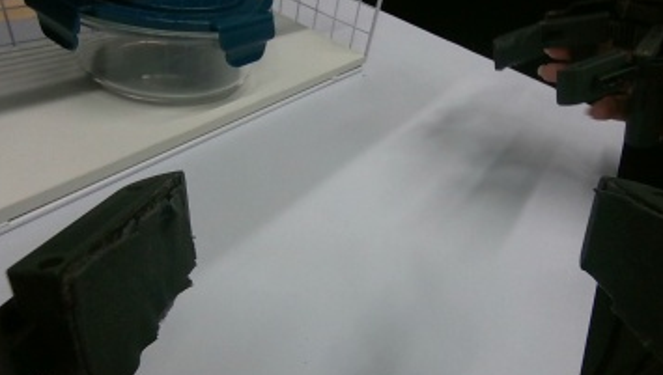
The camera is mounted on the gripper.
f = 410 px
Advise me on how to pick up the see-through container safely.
Grip it gently but firmly around its sides.
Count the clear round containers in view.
Just one.
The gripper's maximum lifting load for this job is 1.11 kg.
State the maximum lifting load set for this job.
The maximum lifting load is 1.11 kg.
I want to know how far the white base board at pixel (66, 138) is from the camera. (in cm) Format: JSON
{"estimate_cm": 24.3}
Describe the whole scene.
A clear round container with a blue lid sits on a white board beside a white wire rack, above a plain white surface. Dark gripper jaws show at the lower left and right, and another dark gripper with a person's fingers near it is at the upper right. The background beyond the white surface is dark.
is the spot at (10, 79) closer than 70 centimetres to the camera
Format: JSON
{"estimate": true}
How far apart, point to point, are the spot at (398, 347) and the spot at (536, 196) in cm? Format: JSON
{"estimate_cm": 19.2}
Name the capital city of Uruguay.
Montevideo.
